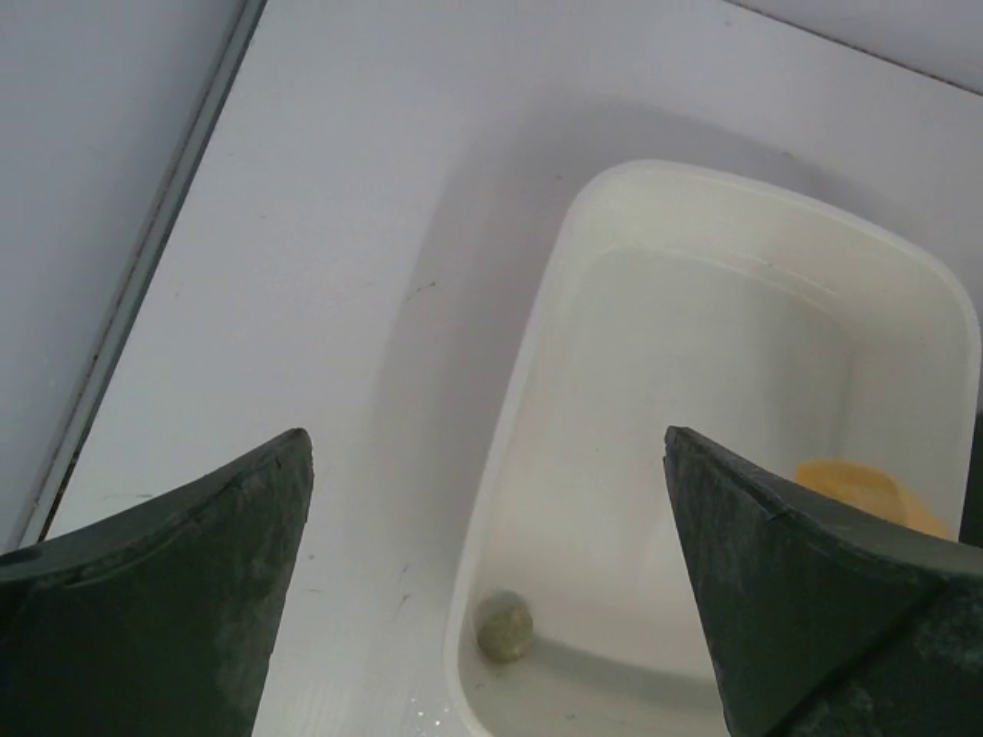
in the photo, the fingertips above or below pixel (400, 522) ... above
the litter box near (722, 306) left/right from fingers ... 167 mm to the right
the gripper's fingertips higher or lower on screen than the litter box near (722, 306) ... lower
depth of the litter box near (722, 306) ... 431 mm
